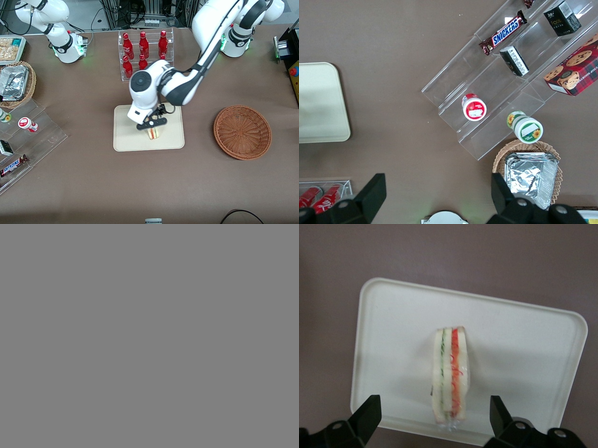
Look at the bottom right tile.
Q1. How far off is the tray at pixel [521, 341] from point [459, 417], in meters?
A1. 0.168

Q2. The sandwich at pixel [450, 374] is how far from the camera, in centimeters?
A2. 26.4

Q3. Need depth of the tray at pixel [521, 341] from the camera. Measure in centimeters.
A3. 31.4

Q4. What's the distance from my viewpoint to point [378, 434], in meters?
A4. 0.357

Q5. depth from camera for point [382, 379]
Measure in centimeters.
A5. 33.9

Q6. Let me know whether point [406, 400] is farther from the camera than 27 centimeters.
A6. yes

